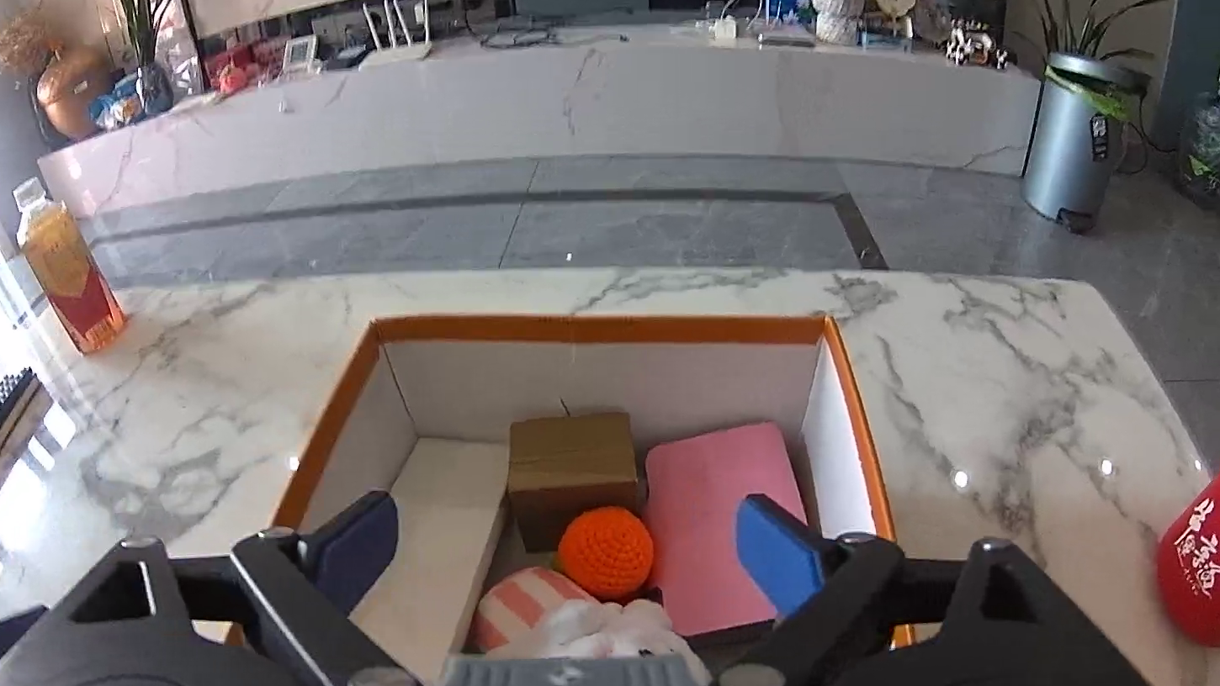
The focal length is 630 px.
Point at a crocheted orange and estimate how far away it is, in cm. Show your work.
Pixel: (605, 553)
Edge pixels: (569, 524), (646, 578)
Size in pixels = √((646 - 569)² + (578 - 524)²) = 94 px
Actual size ≈ 4.0 cm
Depth = focal length × actual size / size in pixels = 630 × 4.0 / 94 = 26.8 cm
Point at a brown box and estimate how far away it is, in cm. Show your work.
Pixel: (572, 466)
Edge pixels: (507, 488), (636, 475)
Size in pixels = √((636 - 507)² + (488 - 475)²) = 130 px
Actual size ≈ 5.7 cm
Depth = focal length × actual size / size in pixels = 630 × 5.7 / 130 = 27.6 cm
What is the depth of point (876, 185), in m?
1.388
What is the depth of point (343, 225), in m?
1.457
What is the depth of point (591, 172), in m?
1.520
